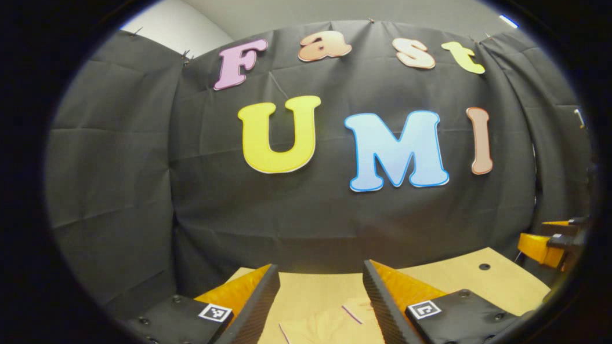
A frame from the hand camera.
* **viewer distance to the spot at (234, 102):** 90.5 cm
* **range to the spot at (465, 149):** 58.8 cm
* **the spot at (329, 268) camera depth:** 66.4 cm
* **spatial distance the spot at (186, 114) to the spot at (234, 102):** 36.5 cm
